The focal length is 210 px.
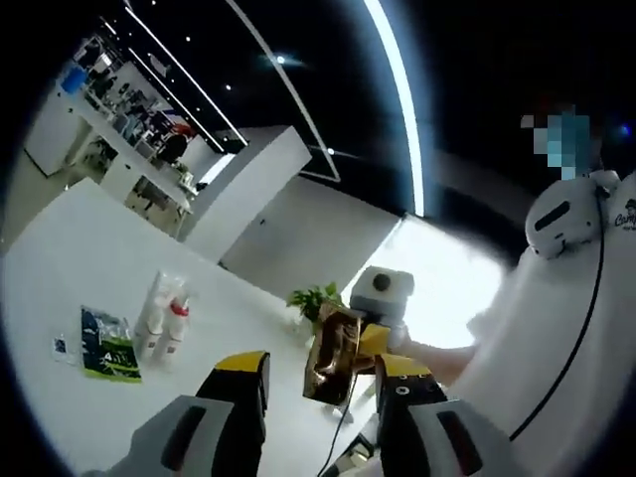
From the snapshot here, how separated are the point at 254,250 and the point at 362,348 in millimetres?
3442

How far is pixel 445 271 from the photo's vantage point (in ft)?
7.774

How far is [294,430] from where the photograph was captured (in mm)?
404

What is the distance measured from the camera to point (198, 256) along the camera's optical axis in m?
1.048

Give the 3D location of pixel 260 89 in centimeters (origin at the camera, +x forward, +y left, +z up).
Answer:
(245.0, 102.8, 271.9)

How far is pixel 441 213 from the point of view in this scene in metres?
2.563

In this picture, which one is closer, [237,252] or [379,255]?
[379,255]

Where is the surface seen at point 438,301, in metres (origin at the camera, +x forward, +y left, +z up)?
(2.247, -1.381, -0.517)

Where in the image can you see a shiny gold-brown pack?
(336, 353)

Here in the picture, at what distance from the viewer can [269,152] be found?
2.569 m

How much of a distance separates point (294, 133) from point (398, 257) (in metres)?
2.298

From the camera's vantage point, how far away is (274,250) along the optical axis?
3275 millimetres

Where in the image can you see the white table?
(79,268)

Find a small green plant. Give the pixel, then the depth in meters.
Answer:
[313,298], 1.199 meters

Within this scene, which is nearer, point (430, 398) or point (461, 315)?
point (430, 398)

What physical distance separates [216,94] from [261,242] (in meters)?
3.509

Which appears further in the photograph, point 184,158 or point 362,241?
point 184,158

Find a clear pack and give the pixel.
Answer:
(164, 316)

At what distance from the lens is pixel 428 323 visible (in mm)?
2182

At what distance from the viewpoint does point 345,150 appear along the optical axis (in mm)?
2744

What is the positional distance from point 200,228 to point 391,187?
8.885 ft
